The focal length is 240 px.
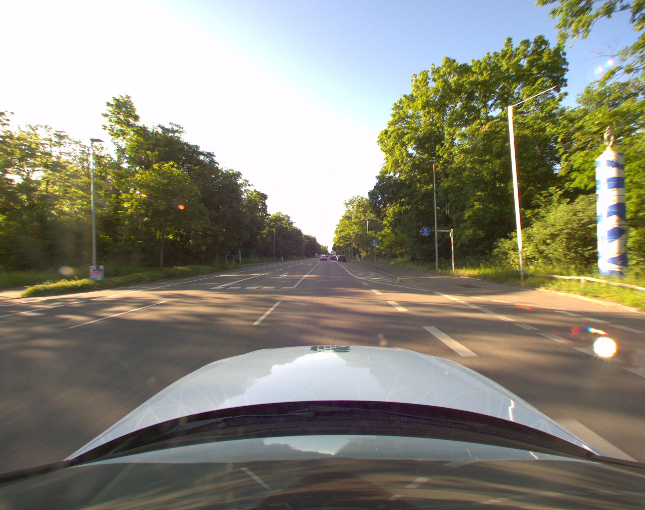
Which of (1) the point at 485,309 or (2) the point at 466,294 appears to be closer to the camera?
(1) the point at 485,309

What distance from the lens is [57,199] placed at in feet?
89.6

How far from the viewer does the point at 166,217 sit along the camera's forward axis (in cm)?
1687

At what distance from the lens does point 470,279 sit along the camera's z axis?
13033 millimetres

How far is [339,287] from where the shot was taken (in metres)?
11.5

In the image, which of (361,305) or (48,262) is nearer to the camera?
(361,305)

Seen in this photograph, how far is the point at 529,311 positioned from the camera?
20.9ft

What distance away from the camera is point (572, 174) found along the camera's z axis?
435 inches

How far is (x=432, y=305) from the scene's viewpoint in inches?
282

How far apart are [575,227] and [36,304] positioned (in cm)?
2293

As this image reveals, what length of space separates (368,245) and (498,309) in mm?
44147

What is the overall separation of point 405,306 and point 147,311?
24.1ft

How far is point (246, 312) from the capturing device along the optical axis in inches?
259

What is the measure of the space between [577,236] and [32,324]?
66.9 ft

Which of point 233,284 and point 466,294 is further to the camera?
point 233,284

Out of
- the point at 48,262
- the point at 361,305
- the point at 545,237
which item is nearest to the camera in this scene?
the point at 361,305

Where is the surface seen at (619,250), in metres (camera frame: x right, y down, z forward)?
(10.53, -0.10, 8.68)

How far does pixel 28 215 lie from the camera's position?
22.5 m

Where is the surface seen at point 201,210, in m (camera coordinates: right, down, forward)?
(-10.01, -3.42, 19.20)

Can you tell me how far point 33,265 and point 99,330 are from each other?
26664mm

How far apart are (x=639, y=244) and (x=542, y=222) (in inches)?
141

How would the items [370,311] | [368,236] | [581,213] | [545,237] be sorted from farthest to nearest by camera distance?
[368,236] → [545,237] → [581,213] → [370,311]

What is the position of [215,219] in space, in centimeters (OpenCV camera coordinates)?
(-1237, -368, 2667)
